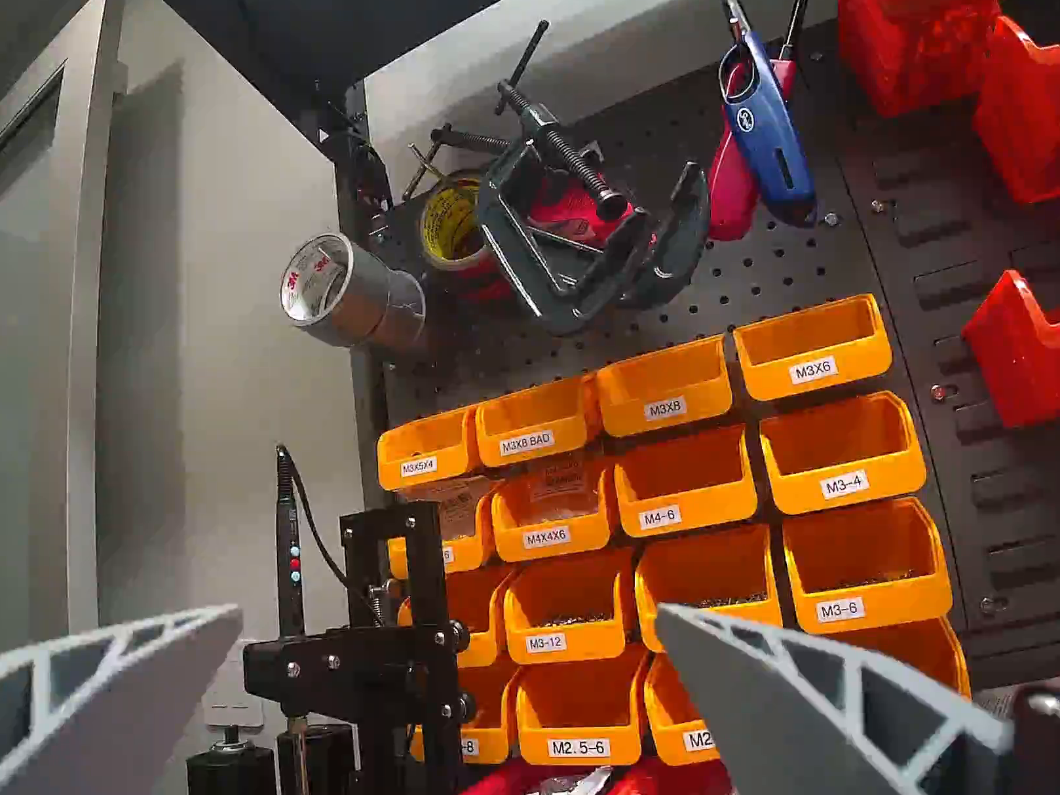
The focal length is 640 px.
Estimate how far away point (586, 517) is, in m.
0.462
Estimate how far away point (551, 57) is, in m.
0.751
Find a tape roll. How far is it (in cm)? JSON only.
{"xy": [339, 293], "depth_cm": 51.3}
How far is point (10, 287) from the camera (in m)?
1.189
